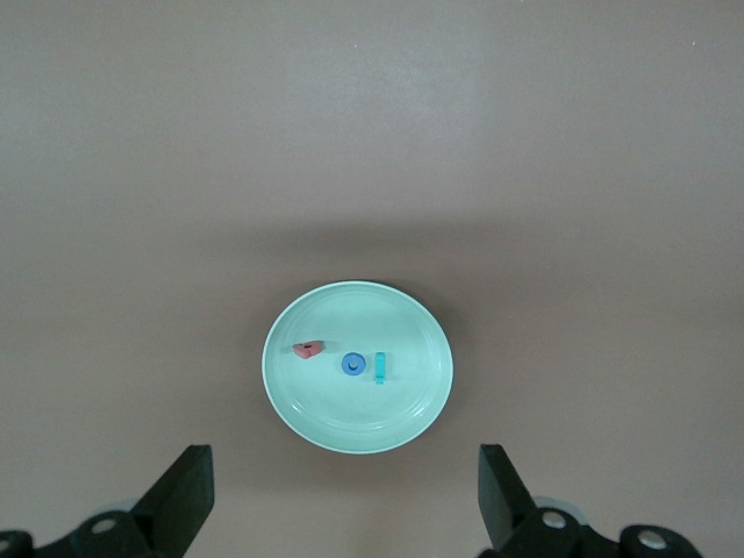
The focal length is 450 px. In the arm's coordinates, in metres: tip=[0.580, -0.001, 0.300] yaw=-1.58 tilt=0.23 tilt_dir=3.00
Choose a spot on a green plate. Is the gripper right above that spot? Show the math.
Green plate: at (347, 413)
Where the gripper would land: (373, 252)
Error right in the image ~ -0.033 m
Error up in the image ~ -0.178 m
Image right, in the arm's axes = (cos(yaw), sin(yaw)) = (cos(-1.58), sin(-1.58)) = (-0.009, -1.000)
Image up, in the arm's axes = (-sin(yaw), cos(yaw)) = (1.000, -0.009)
Move = error right * image right + error up * image up = -0.033 * (-0.009, -1.000) + (-0.178) * (1.000, -0.009) = (-0.178, 0.035) m
New position = tip + move = (0.580, -0.001) + (-0.178, 0.035) = (0.402, 0.034) m
Length of the move = sqrt((-0.178)**2 + 0.035**2) = 0.181 m
Lined up (within 0.02 m)? 0.181 >= 0.02, so no
